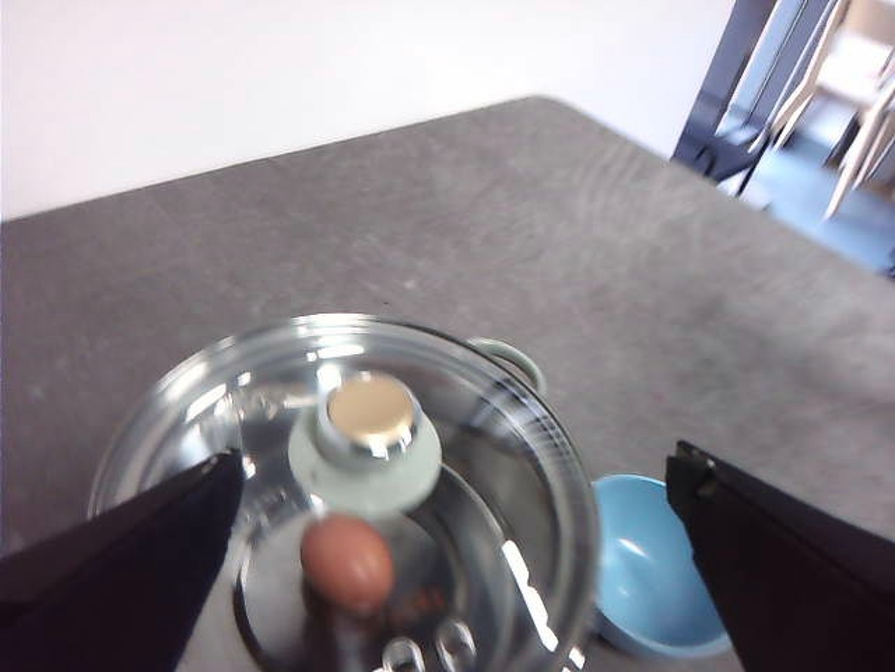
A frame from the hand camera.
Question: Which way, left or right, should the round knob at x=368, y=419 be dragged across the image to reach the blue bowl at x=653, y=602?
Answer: right

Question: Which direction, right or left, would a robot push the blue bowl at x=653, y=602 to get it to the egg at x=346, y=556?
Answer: left

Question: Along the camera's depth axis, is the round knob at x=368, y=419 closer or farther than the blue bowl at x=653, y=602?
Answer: closer

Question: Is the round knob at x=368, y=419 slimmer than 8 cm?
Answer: Yes.

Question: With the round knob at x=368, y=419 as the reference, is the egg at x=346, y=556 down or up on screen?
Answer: down

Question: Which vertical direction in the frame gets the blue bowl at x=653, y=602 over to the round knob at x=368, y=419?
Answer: up

